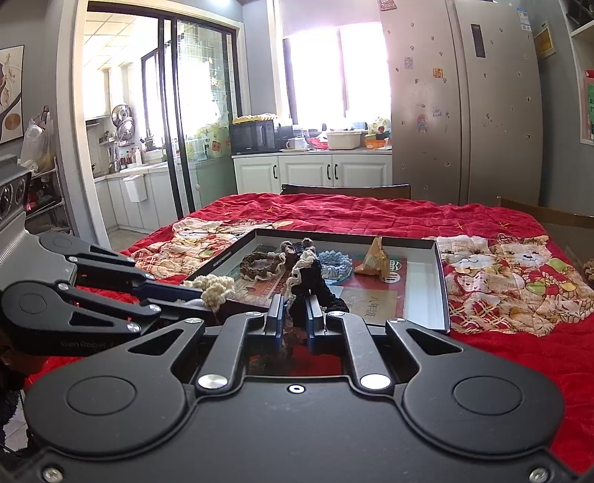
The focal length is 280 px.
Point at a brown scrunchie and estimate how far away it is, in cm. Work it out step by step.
Position in the image: (267, 267)
Edges: (239, 267), (283, 263)
Size in the image = √((283 − 239)² + (267 − 263)²) = 44 px
Physical size ≈ 6.8 cm
Distance from the camera = focal length × physical size ÷ size in the image = 280 × 6.8 ÷ 44 = 43.3 cm
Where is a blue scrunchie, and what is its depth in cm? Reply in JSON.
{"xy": [337, 267], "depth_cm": 38.7}
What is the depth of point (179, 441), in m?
0.036
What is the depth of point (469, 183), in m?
1.285
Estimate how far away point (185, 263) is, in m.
0.493
